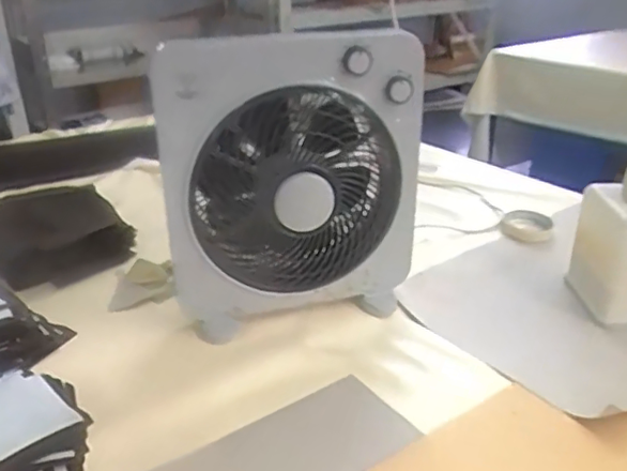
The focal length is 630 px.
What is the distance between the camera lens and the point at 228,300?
0.818m

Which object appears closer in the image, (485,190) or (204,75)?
(204,75)

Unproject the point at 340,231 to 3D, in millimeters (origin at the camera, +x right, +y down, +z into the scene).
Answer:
(35, -5, 814)

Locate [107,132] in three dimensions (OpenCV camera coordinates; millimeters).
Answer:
(-505, -253, 1542)

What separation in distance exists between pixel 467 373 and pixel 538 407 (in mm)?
95

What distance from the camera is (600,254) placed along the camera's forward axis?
33.05 inches

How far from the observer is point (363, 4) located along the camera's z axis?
2647 millimetres

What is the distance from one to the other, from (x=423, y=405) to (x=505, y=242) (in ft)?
1.264

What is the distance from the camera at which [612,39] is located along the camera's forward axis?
6.531ft

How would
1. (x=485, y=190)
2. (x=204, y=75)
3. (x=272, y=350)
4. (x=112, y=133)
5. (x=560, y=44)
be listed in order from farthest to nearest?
(x=560, y=44) > (x=112, y=133) > (x=485, y=190) > (x=272, y=350) > (x=204, y=75)

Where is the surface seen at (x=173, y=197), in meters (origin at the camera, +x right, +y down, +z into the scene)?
(-0.169, -0.046, 0.761)

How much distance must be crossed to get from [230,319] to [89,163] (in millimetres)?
885

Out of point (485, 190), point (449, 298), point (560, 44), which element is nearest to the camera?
point (449, 298)

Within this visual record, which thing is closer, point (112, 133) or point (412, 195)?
point (412, 195)

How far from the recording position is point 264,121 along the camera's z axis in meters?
0.726

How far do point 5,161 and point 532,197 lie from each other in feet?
4.088

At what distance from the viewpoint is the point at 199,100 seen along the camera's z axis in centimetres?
72.3

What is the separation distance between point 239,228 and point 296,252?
0.083m

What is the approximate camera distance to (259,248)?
78.7 centimetres

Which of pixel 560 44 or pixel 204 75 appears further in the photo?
pixel 560 44

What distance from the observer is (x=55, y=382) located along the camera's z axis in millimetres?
695

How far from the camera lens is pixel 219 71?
699mm

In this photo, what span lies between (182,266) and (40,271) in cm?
34.0
